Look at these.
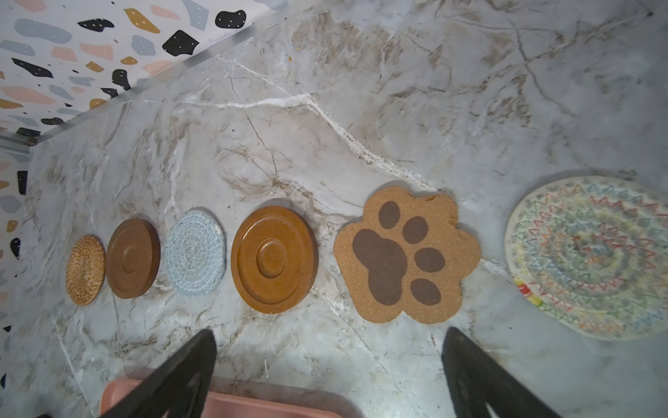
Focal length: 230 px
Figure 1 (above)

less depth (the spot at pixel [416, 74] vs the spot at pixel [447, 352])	The spot at pixel [447, 352].
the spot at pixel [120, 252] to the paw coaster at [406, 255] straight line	417 mm.
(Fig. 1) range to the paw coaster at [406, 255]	211 mm.
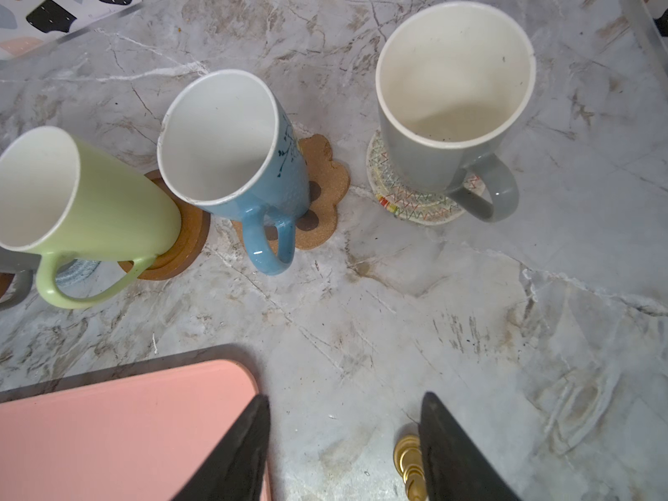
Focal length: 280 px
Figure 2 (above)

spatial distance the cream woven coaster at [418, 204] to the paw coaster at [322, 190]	87 mm.
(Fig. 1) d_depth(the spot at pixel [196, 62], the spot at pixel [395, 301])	164 mm.
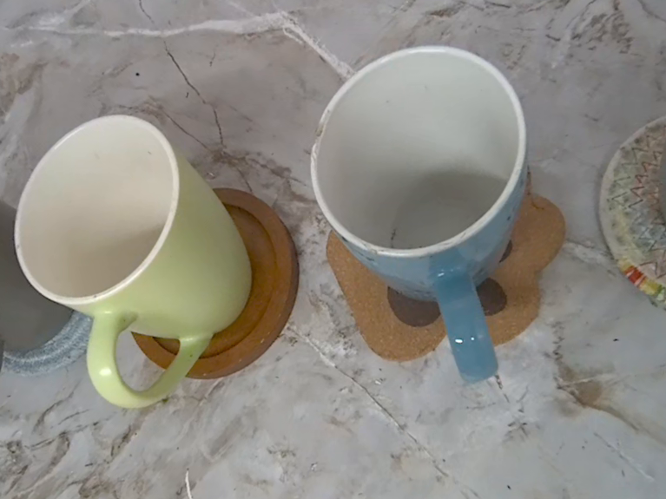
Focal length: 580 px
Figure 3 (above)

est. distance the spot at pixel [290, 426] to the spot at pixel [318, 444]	19 mm.
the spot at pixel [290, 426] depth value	312 mm.
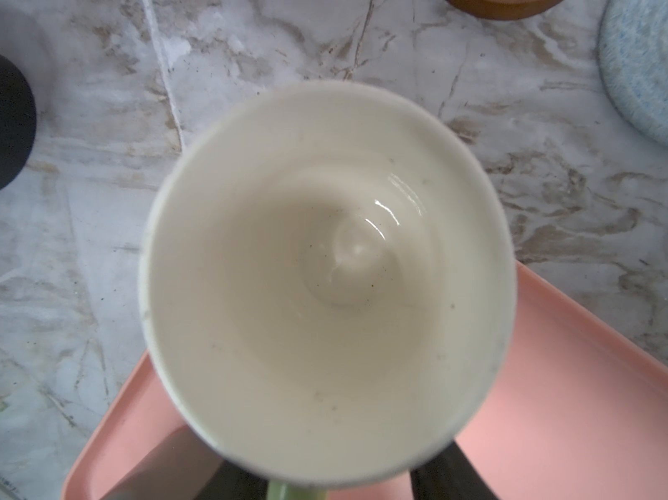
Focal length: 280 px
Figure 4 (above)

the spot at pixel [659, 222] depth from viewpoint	149 mm.
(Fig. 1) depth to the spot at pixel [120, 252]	358 mm.
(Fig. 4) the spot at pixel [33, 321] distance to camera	188 mm.
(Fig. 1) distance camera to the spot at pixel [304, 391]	238 mm.
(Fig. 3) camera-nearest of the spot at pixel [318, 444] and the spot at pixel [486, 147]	The spot at pixel [486, 147].
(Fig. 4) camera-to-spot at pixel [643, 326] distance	151 mm.
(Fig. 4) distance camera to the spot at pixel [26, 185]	188 mm.
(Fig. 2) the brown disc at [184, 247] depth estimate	280 mm.
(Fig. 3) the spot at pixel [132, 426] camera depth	338 mm.
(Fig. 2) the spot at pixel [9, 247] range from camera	191 mm.
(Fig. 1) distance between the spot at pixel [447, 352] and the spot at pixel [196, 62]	467 mm.
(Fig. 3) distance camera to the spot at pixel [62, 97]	448 mm.
